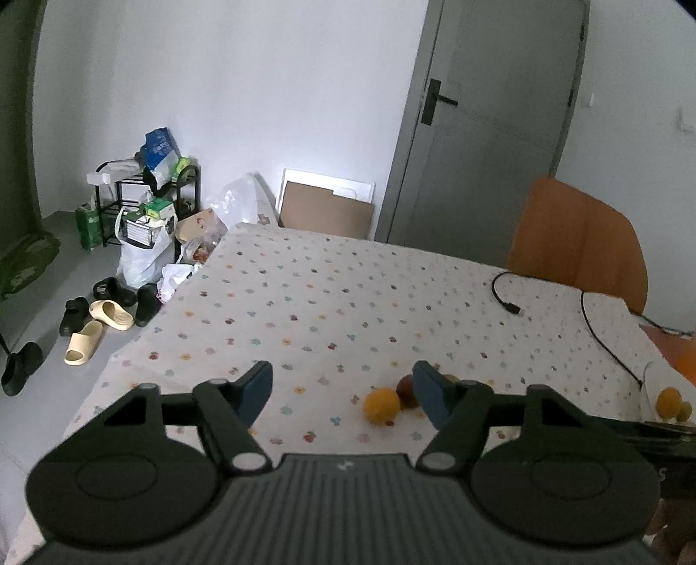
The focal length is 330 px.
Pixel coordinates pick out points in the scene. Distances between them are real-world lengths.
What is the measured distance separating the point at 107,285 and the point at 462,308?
1589 mm

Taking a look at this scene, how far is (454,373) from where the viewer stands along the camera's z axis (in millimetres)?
264

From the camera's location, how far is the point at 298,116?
143.1 centimetres

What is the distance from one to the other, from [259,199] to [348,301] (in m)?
1.288

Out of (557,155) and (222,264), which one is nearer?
(222,264)

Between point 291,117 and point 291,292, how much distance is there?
4.676ft

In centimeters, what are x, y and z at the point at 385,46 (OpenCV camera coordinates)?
(19.0, -117.0, 121.9)

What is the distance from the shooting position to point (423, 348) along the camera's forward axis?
0.940 feet

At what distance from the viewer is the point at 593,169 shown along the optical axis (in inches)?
44.16

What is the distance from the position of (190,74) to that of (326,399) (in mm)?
1820

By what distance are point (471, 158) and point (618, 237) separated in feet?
3.329

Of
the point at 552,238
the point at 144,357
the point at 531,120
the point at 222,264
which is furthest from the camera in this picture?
the point at 531,120

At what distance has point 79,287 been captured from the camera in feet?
4.188

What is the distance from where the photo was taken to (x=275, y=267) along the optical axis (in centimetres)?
35.6

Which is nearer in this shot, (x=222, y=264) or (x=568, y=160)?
(x=222, y=264)

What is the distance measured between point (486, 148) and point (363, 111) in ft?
2.151

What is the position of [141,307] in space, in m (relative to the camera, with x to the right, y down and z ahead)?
(-0.919, 0.076, 1.249)

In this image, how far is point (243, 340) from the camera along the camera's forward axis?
254mm

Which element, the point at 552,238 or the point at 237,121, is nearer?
the point at 552,238

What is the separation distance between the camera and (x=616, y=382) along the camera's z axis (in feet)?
0.915

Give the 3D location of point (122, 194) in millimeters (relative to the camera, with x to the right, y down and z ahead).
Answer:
(-1407, -611, 1622)

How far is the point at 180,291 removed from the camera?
288mm

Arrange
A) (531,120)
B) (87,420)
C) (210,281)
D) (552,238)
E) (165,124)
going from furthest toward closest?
1. (165,124)
2. (531,120)
3. (552,238)
4. (210,281)
5. (87,420)
